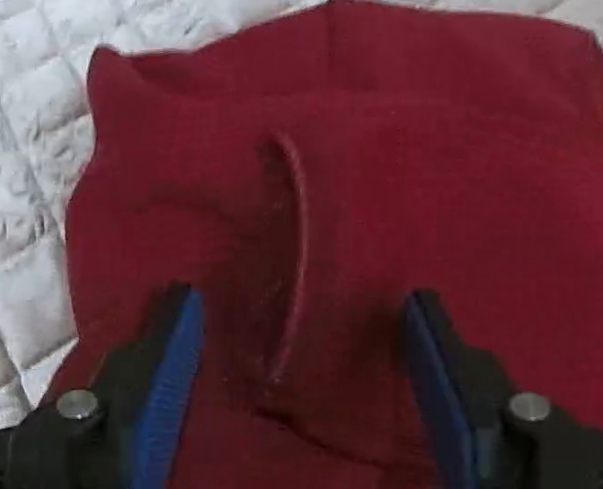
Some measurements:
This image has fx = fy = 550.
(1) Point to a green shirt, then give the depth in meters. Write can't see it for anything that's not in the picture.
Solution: can't see it
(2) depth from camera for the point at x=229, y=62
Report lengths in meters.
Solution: 0.169 m
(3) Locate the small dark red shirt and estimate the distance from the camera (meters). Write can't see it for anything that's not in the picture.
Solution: x=501, y=228, 0.137 m
